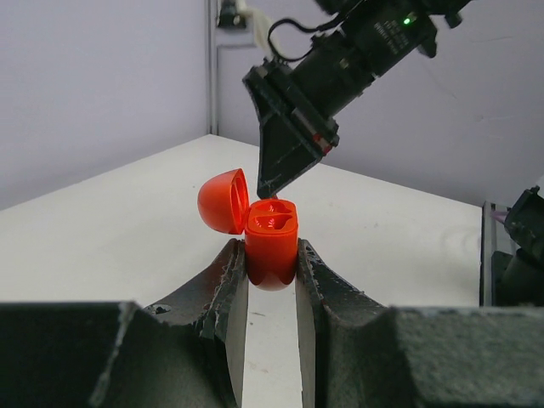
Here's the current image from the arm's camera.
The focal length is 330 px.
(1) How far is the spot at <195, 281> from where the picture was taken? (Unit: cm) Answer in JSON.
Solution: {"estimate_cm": 10}
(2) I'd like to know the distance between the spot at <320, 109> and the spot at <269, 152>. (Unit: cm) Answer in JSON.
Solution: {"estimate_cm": 6}
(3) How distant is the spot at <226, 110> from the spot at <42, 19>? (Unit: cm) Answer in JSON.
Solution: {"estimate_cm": 48}
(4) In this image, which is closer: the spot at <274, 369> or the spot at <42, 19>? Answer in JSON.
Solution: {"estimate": "spot at <274, 369>"}
